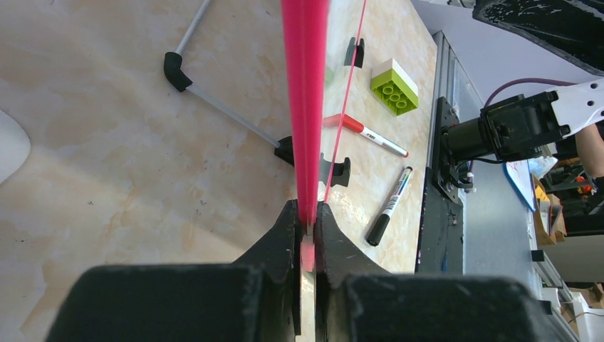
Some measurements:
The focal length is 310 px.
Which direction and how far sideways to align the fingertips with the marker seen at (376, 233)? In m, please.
0.071 to the right

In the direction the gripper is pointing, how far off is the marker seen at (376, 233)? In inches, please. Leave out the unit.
2.9

